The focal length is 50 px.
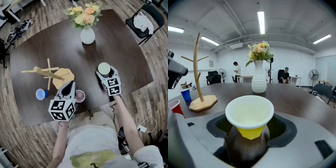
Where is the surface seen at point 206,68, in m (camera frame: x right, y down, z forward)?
(-3.280, -1.201, 2.783)

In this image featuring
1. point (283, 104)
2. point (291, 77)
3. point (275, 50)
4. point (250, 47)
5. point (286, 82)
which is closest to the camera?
point (283, 104)

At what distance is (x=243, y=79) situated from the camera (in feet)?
11.757

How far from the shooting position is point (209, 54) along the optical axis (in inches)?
108.44

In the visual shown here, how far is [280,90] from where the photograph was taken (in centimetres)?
33.8

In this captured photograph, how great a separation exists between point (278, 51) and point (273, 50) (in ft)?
1.077

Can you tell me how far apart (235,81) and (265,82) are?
110.17 inches

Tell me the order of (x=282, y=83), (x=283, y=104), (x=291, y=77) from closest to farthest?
(x=283, y=104) → (x=282, y=83) → (x=291, y=77)

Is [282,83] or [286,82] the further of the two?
[286,82]

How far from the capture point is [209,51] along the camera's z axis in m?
2.701

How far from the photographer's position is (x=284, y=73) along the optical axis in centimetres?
227.3

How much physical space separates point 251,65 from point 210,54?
3.379m

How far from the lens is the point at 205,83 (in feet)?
9.104

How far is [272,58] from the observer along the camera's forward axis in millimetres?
1966

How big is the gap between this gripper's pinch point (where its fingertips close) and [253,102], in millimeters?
20

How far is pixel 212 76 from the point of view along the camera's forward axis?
1.304 metres

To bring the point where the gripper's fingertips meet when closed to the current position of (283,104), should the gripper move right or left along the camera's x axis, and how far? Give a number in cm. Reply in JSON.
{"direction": "right", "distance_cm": 14.1}

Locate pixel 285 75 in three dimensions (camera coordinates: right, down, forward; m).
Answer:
(1.709, -0.441, 2.271)

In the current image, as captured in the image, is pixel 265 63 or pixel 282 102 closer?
pixel 282 102

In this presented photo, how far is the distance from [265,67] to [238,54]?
2.152 meters

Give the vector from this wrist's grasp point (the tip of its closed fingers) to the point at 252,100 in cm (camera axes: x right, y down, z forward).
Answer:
(1.0, -2.0, 0.4)

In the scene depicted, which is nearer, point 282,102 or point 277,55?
point 282,102

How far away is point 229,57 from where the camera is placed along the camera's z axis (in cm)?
341.7

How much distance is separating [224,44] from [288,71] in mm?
4577

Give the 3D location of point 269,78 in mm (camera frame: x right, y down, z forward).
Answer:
(1077, -321, 3010)

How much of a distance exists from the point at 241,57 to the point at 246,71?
110.0cm

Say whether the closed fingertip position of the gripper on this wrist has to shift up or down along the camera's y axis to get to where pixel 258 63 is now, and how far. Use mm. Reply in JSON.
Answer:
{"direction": "up", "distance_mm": 178}
